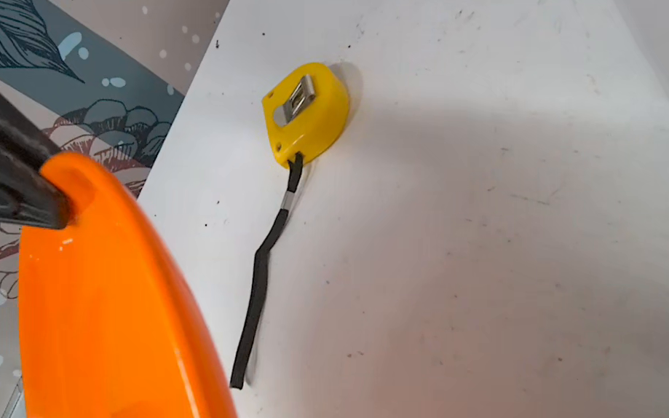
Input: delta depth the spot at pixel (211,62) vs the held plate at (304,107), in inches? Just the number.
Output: 6.1
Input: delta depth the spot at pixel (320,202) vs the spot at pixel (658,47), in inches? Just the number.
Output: 5.6
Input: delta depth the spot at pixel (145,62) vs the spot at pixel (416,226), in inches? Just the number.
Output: 10.3
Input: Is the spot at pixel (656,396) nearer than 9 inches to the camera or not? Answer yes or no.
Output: Yes
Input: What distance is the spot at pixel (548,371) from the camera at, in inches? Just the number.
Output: 7.7
